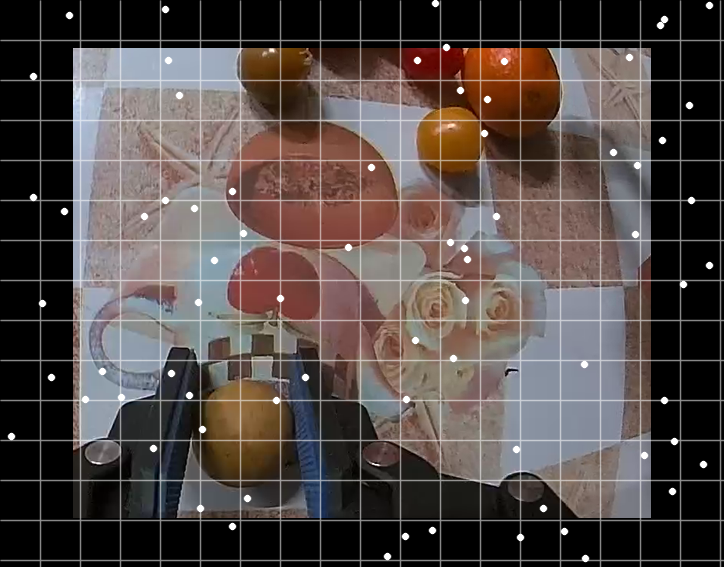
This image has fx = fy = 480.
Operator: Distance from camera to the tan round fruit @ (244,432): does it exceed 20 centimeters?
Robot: No.
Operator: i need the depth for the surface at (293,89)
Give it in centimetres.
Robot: ~13.3 centimeters.
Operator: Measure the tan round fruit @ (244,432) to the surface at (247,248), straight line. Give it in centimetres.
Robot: ~5.3 centimeters.
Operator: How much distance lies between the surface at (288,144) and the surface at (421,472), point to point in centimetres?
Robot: ~10.3 centimeters.
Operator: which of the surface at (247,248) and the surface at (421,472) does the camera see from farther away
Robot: The surface at (247,248).
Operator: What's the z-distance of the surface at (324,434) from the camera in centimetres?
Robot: ~9.2 centimeters.
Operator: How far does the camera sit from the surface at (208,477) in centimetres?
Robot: ~12.2 centimeters.
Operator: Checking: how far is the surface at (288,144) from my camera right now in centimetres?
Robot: ~14.2 centimeters.
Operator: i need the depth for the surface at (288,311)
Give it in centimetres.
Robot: ~13.5 centimeters.
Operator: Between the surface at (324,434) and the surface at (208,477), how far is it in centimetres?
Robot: ~5.2 centimeters.
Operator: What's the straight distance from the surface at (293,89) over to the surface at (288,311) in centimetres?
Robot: ~6.6 centimeters.
